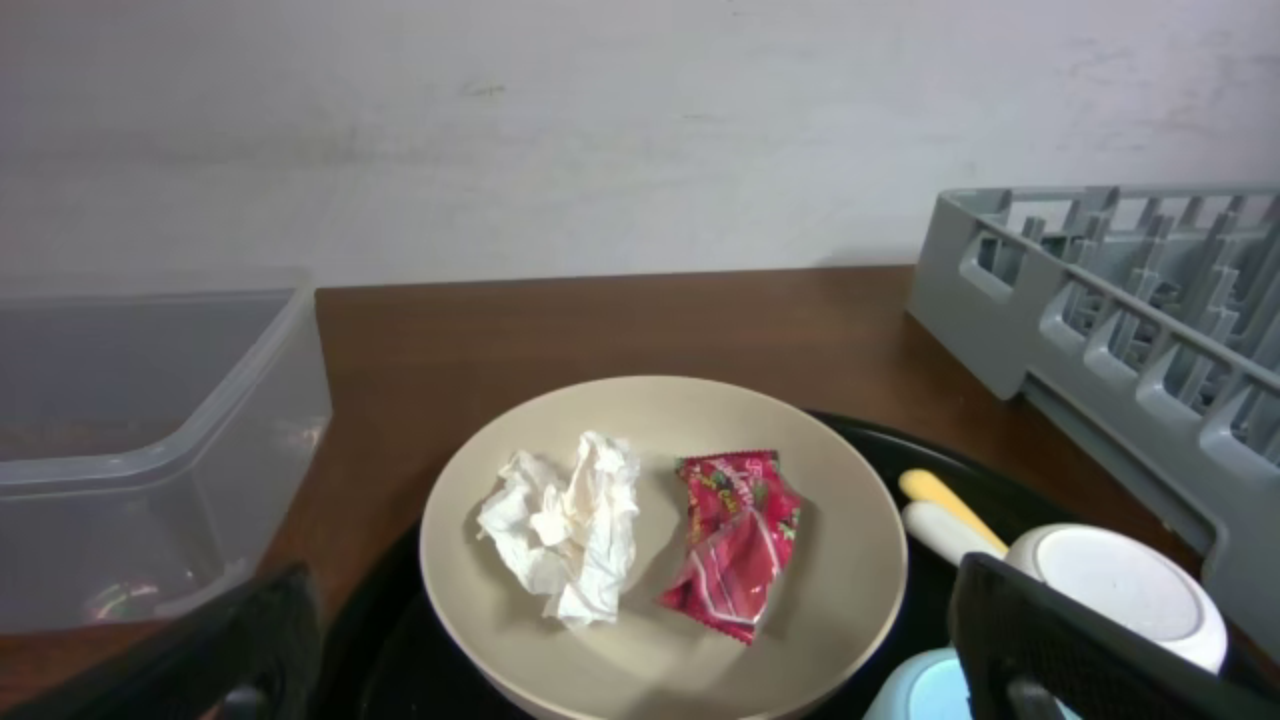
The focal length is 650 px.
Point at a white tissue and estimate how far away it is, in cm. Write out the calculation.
Location: (557, 527)
Endpoints: (483, 530), (631, 530)
Size in the image = 631 - 483 = 148 px
True size: about 6.4 cm
Depth = focal length * true size / size in the image = 650 * 6.4 / 148 = 28.1 cm
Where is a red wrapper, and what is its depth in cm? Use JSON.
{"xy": [745, 503], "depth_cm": 30.3}
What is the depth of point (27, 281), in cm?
58.1
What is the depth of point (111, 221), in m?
0.560
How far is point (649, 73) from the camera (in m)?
0.546
